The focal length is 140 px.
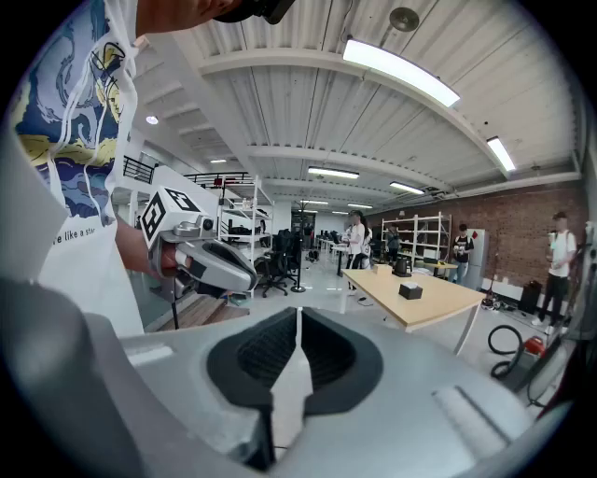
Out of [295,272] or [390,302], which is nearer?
[390,302]

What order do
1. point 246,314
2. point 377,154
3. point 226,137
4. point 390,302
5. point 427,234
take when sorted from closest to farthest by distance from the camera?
1. point 390,302
2. point 246,314
3. point 226,137
4. point 377,154
5. point 427,234

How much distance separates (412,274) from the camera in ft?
4.26

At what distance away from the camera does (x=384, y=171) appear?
2.80 m

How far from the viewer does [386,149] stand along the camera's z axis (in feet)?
7.45

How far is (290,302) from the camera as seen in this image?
2.15 meters

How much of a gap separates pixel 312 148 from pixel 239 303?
125.58 inches

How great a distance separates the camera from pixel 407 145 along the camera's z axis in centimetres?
194.9

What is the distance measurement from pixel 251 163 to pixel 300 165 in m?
1.29

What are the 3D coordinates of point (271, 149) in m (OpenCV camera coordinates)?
(-0.566, -1.831, 2.599)

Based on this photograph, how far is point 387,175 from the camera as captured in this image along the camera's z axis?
3262 mm

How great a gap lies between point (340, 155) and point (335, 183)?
1960mm

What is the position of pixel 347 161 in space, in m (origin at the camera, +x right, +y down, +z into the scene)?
(1.035, -1.643, 2.719)

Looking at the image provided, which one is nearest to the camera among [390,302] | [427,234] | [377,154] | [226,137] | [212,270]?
[212,270]

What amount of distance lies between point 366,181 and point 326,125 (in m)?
2.81

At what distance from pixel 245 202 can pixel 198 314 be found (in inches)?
68.07

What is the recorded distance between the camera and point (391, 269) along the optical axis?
51.41 inches

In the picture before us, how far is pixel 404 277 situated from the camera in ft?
3.85

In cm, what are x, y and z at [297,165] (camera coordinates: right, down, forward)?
(-5.9, -194.4, 351.4)

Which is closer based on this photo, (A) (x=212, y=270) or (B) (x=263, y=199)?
(A) (x=212, y=270)

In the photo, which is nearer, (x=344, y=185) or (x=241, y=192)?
(x=241, y=192)

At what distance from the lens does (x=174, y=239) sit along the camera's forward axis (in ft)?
0.46

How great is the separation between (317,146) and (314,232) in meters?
3.26
